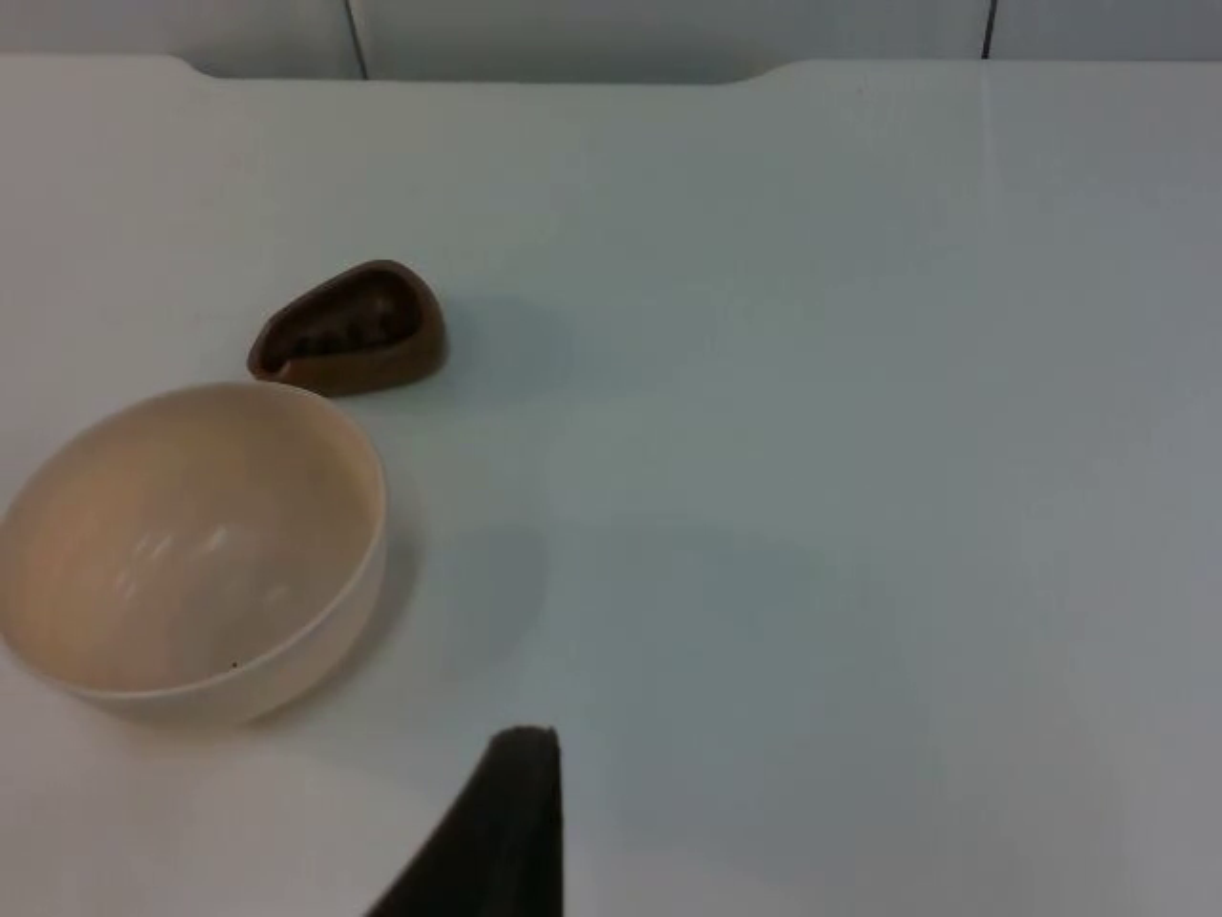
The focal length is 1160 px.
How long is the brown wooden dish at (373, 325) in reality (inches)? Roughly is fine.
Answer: 4 in
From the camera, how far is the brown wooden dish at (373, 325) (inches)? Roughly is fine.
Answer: 22 in
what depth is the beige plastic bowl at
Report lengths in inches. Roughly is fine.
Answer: 20 in
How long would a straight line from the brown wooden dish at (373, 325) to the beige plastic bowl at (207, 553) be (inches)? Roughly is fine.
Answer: 5 in
